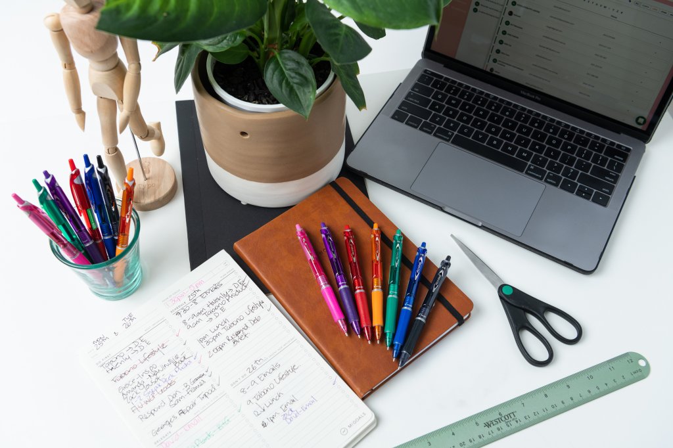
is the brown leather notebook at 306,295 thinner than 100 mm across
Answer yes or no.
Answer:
No.
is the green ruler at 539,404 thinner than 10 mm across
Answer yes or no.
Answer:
No.
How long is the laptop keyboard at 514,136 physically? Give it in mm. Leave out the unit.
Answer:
274
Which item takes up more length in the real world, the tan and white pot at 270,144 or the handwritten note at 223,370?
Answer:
handwritten note
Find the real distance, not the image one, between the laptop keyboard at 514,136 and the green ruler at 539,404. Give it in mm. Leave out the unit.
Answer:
341
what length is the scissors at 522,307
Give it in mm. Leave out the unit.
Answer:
171
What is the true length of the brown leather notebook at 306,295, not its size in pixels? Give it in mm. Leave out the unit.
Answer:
213
